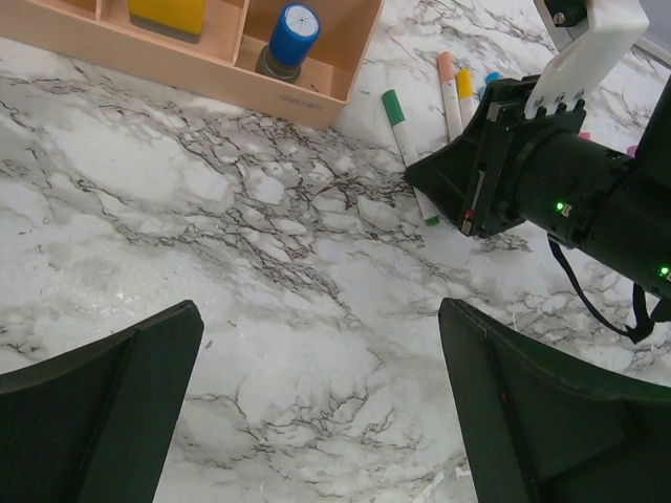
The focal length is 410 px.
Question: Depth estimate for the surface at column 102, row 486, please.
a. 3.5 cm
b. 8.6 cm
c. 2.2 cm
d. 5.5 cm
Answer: b

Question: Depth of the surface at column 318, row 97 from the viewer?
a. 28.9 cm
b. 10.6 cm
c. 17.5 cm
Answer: a

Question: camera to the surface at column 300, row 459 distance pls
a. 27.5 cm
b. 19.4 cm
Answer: a

